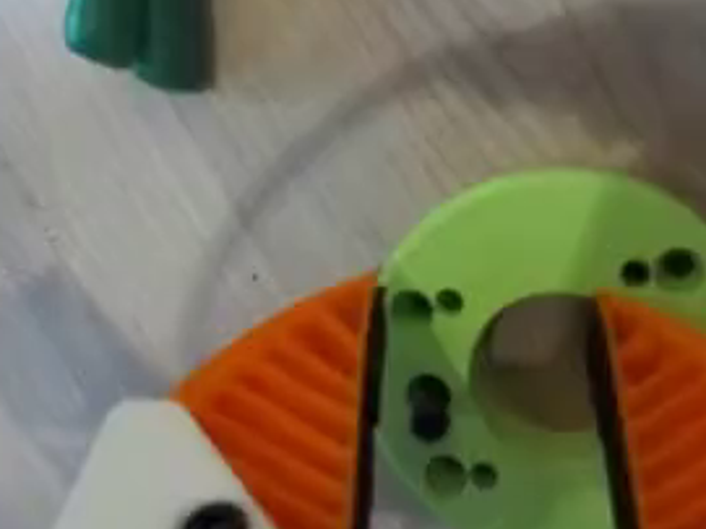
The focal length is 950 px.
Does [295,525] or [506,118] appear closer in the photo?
[295,525]

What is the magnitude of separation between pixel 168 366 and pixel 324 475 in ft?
0.326

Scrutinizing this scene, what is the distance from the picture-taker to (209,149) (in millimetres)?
233

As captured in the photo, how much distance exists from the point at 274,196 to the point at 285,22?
0.131ft

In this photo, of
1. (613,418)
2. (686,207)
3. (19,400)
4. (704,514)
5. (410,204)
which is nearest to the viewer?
(704,514)

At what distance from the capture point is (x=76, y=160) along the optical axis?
24.4 cm

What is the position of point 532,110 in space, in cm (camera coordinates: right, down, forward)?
(4.0, -3.4, 20.8)

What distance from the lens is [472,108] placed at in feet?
0.694

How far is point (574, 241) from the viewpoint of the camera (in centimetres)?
19.5

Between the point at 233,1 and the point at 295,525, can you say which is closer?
the point at 295,525

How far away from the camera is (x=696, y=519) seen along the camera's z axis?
0.141m

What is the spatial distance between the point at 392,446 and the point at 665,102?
9.6 centimetres

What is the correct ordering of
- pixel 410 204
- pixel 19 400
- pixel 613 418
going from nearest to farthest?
pixel 613 418 < pixel 410 204 < pixel 19 400

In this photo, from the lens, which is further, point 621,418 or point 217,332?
point 217,332

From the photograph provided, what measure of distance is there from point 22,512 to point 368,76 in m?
0.153

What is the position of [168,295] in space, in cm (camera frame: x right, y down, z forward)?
(-4.5, 0.8, 24.4)

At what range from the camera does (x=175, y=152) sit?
0.235m

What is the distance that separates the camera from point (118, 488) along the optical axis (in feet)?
0.505

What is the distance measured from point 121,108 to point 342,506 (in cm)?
12.6

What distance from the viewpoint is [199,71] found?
224 mm

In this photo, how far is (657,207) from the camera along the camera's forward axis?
0.196 metres

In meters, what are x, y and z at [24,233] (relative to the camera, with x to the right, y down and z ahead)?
(-0.081, -0.008, 0.252)

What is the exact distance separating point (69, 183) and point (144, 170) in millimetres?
21
